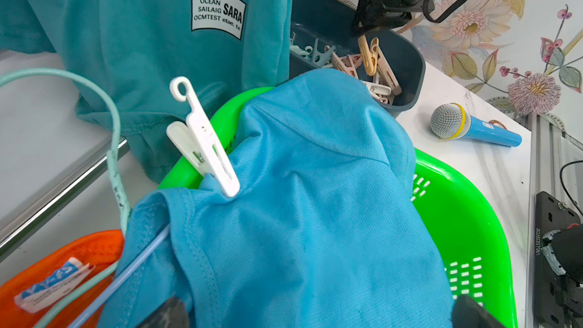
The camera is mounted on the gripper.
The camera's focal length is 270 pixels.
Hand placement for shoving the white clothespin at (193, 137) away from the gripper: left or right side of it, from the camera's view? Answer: right
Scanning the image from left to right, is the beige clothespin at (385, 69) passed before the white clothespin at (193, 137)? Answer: no
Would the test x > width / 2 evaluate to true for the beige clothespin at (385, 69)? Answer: yes
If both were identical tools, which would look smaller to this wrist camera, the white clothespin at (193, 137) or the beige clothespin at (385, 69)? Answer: the beige clothespin
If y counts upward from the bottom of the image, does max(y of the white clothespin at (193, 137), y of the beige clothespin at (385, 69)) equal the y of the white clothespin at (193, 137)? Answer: no
